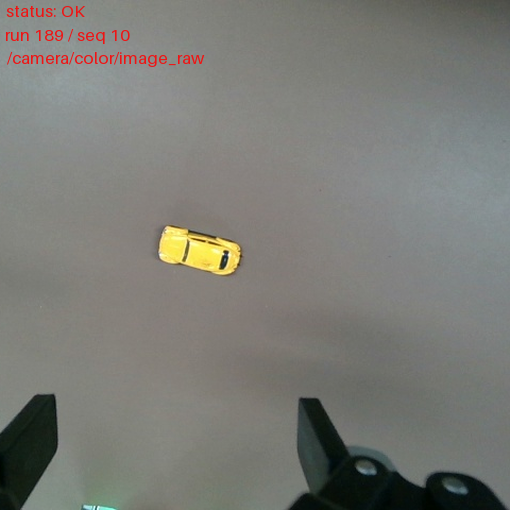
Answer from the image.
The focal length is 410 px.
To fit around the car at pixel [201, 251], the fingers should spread 42 mm.
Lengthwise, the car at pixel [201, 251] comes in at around 108 mm.
